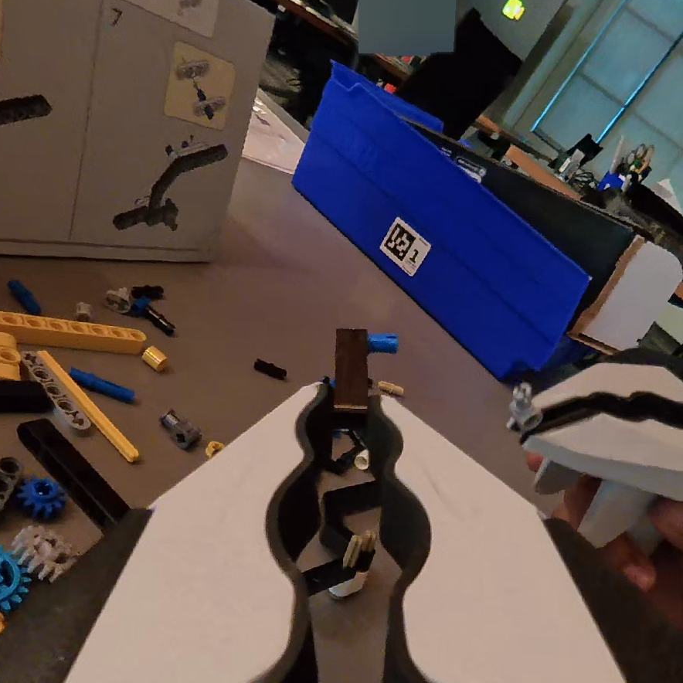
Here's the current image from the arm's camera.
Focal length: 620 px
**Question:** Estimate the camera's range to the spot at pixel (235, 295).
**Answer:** Roughly 0.361 meters.

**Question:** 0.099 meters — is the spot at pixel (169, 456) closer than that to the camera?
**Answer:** no

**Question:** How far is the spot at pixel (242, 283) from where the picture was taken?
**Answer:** 0.381 meters.

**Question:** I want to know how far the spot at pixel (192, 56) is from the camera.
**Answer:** It's about 0.311 meters away.

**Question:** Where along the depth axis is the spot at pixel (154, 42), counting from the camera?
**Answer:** Looks like 0.293 meters.

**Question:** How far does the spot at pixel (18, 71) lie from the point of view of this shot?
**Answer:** Roughly 0.252 meters from the viewpoint.

